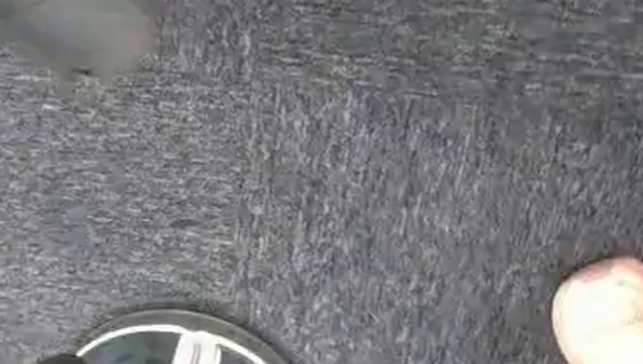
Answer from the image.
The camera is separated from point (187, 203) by 79 cm.
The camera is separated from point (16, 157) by 78 cm.
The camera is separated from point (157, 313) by 83 cm.
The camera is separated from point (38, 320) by 86 cm.
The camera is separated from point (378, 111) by 74 cm.
